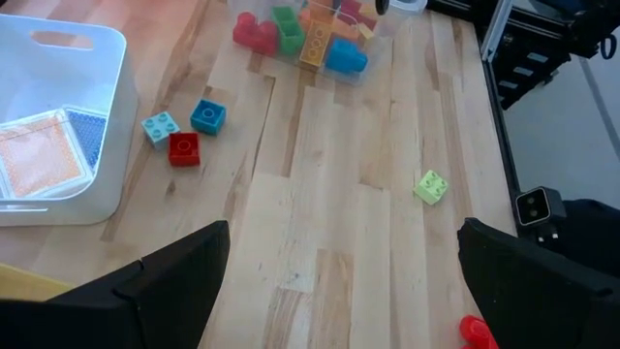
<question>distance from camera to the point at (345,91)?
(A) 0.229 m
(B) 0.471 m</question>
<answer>B</answer>
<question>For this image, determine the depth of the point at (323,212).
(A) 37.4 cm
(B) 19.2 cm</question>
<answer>A</answer>
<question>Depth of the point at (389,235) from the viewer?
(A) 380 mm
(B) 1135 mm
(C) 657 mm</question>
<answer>A</answer>
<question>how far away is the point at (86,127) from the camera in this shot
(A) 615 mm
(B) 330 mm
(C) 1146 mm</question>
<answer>B</answer>
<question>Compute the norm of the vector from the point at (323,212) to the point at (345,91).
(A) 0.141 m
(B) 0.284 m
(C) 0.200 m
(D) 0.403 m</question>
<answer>C</answer>
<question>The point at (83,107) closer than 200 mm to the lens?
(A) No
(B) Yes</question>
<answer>A</answer>
